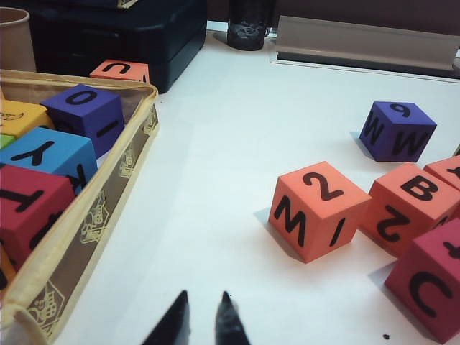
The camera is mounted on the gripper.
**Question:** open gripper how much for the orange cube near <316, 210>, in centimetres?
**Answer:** Around 6.9 centimetres across.

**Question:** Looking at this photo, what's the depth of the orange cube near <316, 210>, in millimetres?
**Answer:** 227 millimetres from the camera.

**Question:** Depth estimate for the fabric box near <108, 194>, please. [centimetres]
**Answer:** Close to 25.7 centimetres.

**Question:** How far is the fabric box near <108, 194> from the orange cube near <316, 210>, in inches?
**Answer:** I'd say 6.3 inches.

